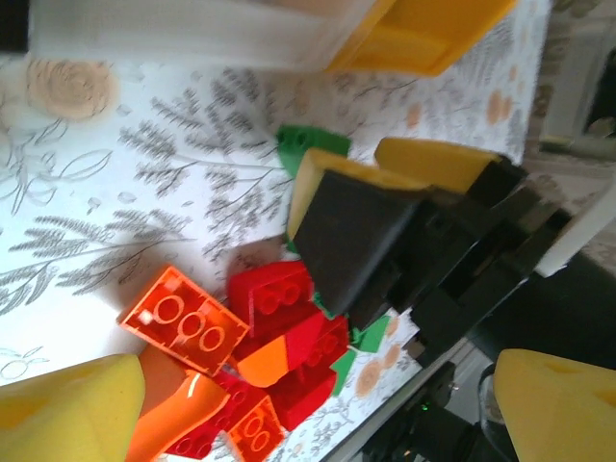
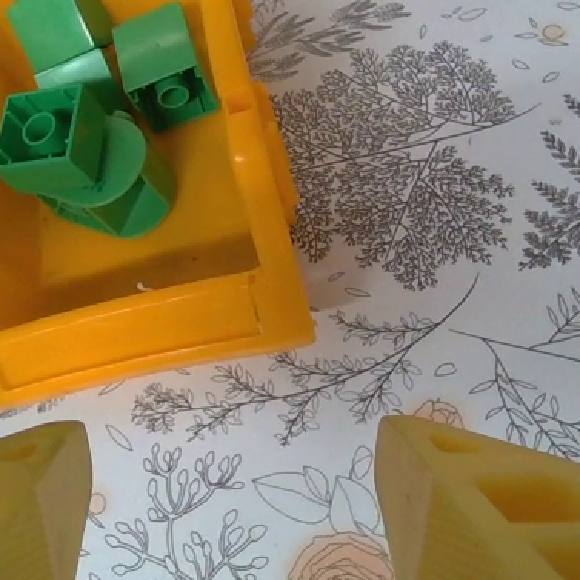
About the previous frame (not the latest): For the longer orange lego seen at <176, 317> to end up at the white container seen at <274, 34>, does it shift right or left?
right

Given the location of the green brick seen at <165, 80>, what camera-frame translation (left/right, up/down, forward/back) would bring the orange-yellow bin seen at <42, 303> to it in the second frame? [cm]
4.9 right, 9.0 up and 0.1 forward

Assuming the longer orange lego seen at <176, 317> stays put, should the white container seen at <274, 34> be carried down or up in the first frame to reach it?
down

